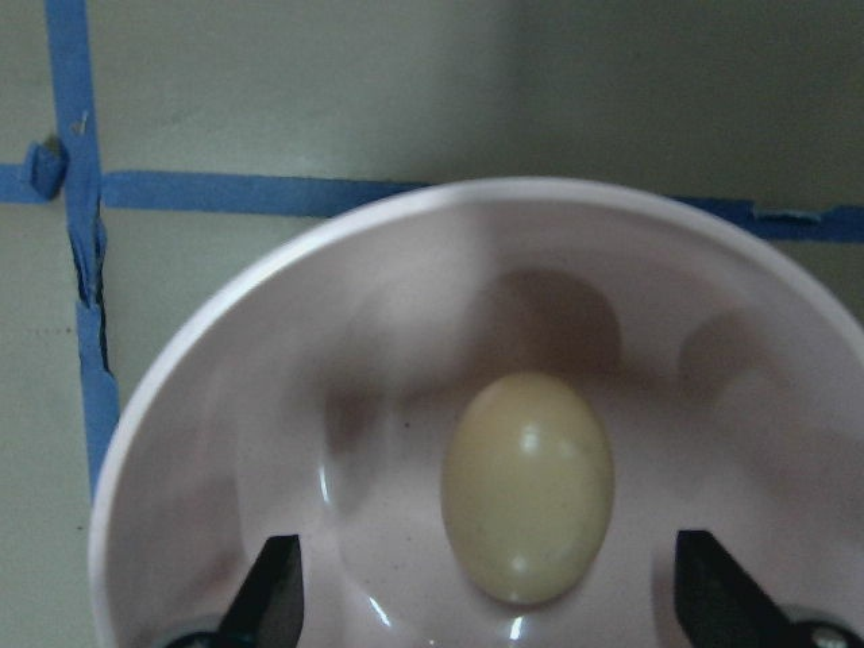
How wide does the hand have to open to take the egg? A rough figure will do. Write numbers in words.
four centimetres

